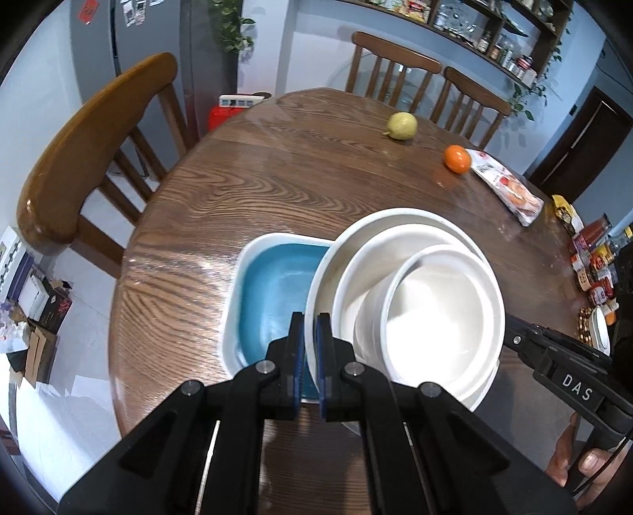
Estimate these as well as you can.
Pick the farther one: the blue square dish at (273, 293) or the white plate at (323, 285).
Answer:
The blue square dish
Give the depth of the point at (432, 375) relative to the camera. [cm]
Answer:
11.7 centimetres
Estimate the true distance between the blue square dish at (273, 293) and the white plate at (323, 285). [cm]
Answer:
10.0 centimetres
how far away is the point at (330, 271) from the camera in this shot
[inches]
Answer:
5.0 inches
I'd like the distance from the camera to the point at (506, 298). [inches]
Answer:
11.1 inches
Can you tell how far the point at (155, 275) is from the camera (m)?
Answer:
0.209 metres
